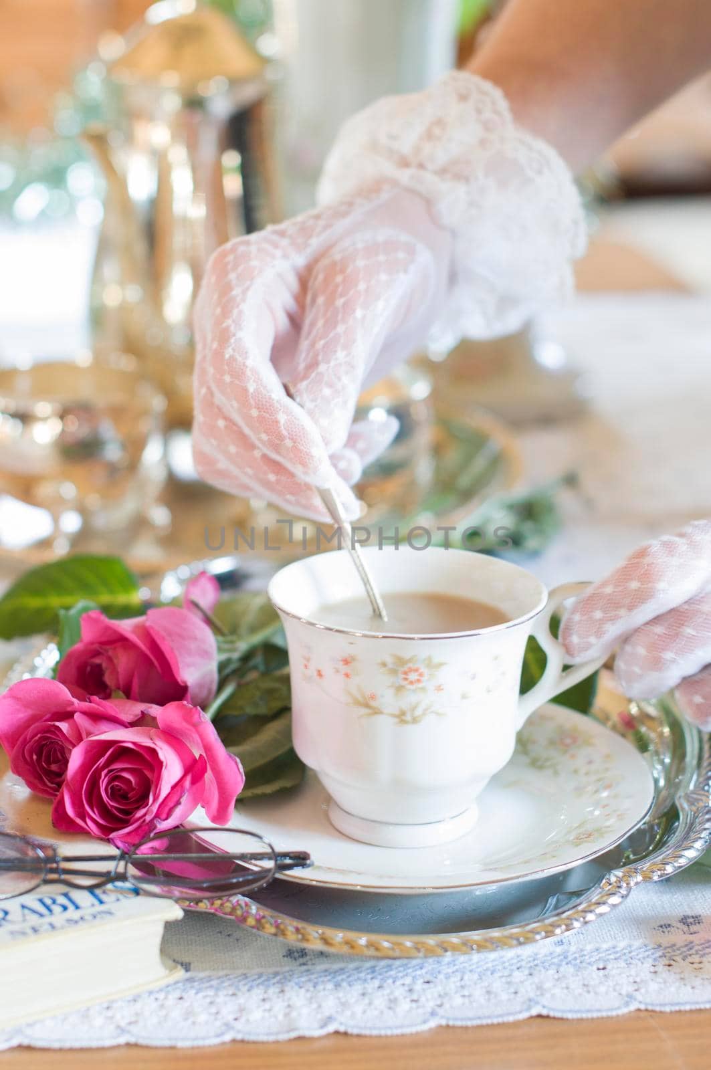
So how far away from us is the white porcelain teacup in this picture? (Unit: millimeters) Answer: about 520 millimeters
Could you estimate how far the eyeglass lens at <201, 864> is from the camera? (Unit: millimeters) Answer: about 504 millimeters
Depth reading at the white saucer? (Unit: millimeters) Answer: about 542 millimeters
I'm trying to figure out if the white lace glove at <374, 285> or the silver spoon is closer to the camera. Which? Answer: the silver spoon
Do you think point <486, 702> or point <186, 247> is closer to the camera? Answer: point <486, 702>
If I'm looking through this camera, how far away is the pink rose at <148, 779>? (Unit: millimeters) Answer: about 509 millimeters
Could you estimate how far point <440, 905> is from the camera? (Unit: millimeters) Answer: about 501 millimeters
